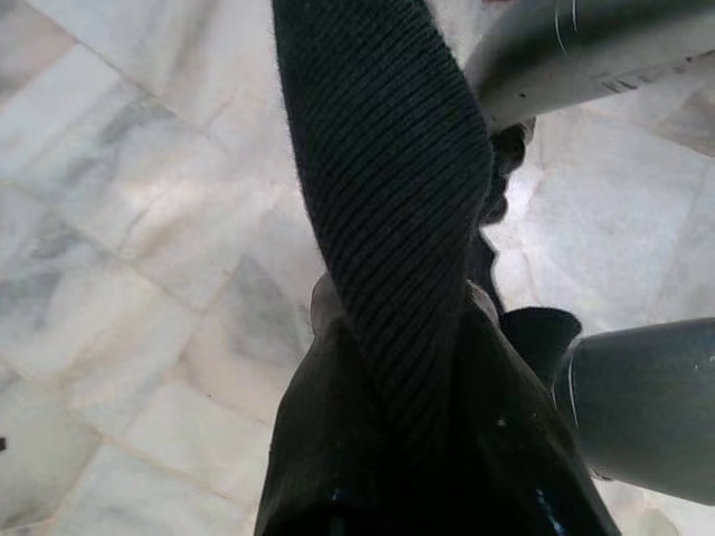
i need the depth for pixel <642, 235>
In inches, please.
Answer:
About 31.1 inches from the camera.
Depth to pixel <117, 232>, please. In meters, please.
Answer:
0.811 meters or so.
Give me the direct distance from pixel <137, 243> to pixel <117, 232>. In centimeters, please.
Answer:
Looks like 4.4 centimeters.
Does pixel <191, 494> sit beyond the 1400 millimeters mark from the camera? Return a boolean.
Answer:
False
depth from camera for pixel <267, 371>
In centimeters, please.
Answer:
It's roughly 78.3 centimeters from the lens.
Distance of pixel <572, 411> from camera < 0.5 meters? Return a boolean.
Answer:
True
